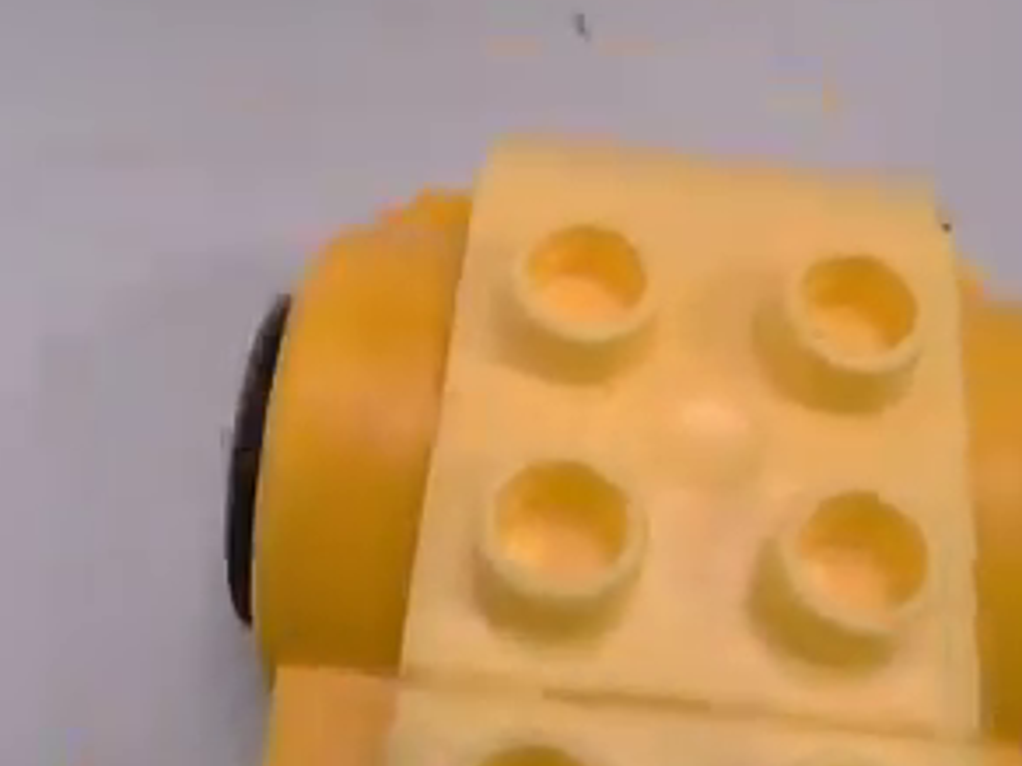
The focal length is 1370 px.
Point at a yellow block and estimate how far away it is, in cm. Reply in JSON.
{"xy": [694, 487], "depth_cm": 7.8}
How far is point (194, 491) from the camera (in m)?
0.12
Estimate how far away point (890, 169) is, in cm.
14.2
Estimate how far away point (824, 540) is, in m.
0.08
